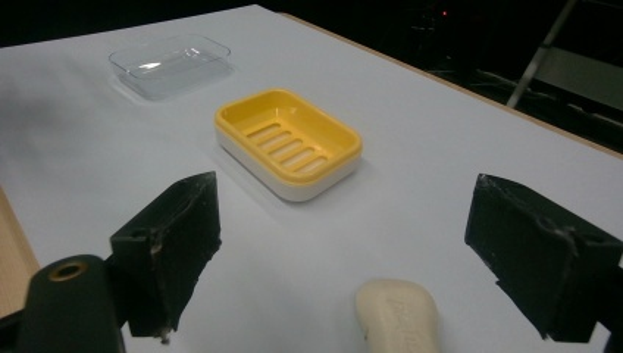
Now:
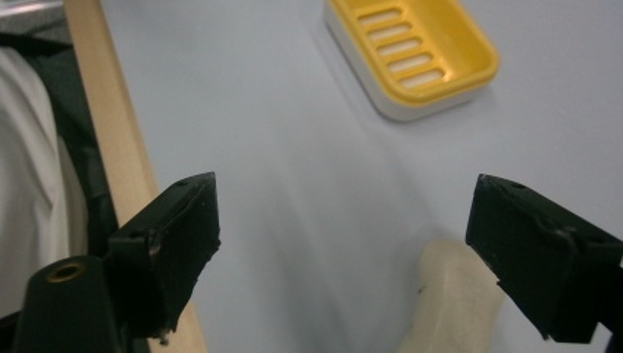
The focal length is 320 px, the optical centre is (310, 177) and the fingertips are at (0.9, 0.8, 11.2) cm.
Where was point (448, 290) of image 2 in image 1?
[386, 321]
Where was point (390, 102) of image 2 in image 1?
[289, 187]
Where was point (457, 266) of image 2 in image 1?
[386, 299]
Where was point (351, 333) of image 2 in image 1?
out of view
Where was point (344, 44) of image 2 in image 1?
[241, 157]
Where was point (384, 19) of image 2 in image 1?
[268, 133]
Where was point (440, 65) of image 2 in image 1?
[321, 153]
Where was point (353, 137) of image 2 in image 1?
[267, 226]
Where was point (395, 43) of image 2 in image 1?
[282, 146]
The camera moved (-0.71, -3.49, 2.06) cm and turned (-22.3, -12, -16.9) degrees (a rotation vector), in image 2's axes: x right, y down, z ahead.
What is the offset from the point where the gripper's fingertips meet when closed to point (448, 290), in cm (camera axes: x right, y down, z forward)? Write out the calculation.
Same point in image 1: (386, 321)
Lens distortion: small
With the camera's turn undone = (386, 321) rotated by (22.3, 12, 16.9) degrees = (422, 217)
Parallax in y = 217 - 290 = -73 px
Pixels from centre = 217 - 177 = 40 px
Depth = (focal length · move down - pixels from centre · move ahead) / parallax = (320 · (-3.49) - 40 · 2.06) / (-73) = (-1116.8 - 82.4) / (-73) = -1199.2 / (-73) = 16.4 cm
Right of the camera = (x - centre x) · depth / focal length = (448 - 310) · 16.4 / 320 = 7.1 cm
Down from the camera = (y - centre y) · depth / focal length = (290 - 177) · 16.4 / 320 = 5.8 cm
From the fingertips = (right, down, depth) - fingertips = (7.1, 5.8, 16.4) - (0.9, 0.8, 11.2) = (6.2, 5.0, 5.2) cm
Between the fingers? no
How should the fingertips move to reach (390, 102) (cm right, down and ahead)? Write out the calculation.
Same point in image 1: (289, 187)
Lens distortion: small
With the camera's turn undone = (289, 187) rotated by (22.3, 12, 16.9) degrees = (375, 61)
Parallax in y = 61 - 102 = -41 px
Pixels from centre = 61 - 177 = -116 px
Depth = (focal length · move down - pixels from centre · move ahead) / parallax = (320 · (-3.49) - (-116) · 2.06) / (-41) = (-1116.8 - (-238.96)) / (-41) = -877.84 / (-41) = 21.4 cm
Right of the camera = (x - centre x) · depth / focal length = (390 - 310) · 21.4 / 320 = 5.3 cm
Down from the camera = (y - centre y) · depth / focal length = (102 - 177) · 21.4 / 320 = -5.0 cm
From the fingertips = (right, down, depth) - fingertips = (5.3, -5.0, 21.4) - (0.9, 0.8, 11.2) = (4.4, -5.8, 10.2) cm
Between the fingers? no
